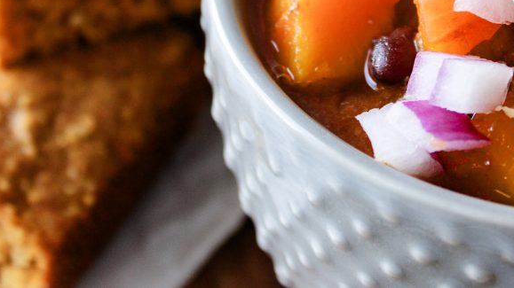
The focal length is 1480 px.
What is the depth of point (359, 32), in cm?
25.6
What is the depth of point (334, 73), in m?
0.25
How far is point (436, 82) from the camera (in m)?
0.23
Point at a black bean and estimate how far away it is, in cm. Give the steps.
Pixel: (392, 56)
Edges: (376, 81), (410, 27)
Span in the image = sqrt((410 - 376)**2 + (81 - 27)**2) = 64 px
Real span ~ 1.1 cm
Depth = focal length * real span / span in the image = 1480 * 1.1 / 64 = 25.4 cm
